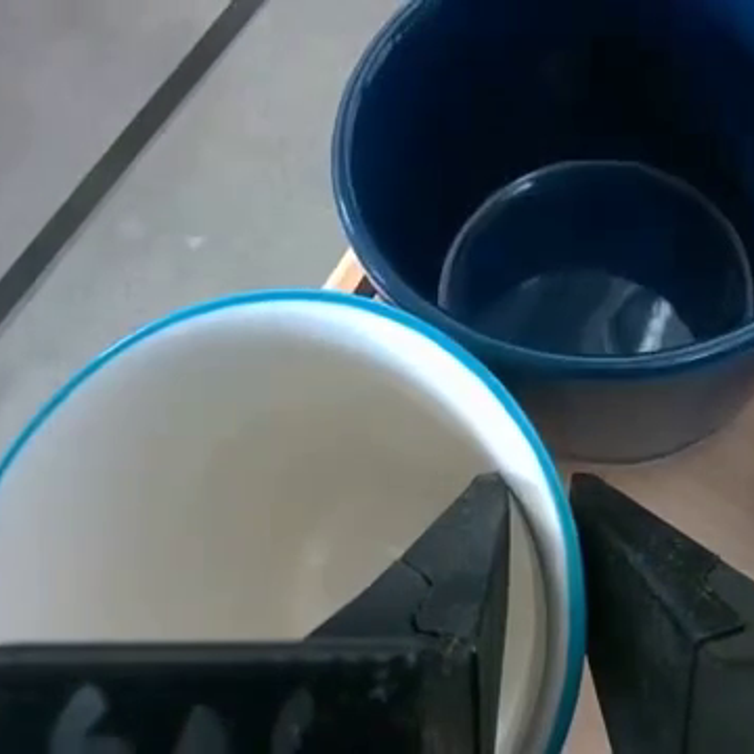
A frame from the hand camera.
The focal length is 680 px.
The left-right offset of the mug located at (252, 514) with respect to the end effector is 0.06 m to the left.
